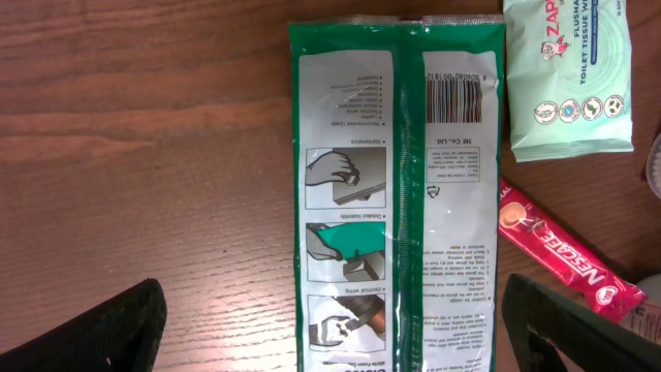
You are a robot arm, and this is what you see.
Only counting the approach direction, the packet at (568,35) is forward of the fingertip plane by 15.0 centimetres.
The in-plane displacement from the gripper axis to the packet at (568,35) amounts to 14.6 centimetres to the right and 7.0 centimetres up.
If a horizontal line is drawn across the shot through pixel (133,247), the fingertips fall below it.
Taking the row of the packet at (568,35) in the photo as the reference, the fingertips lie below it.
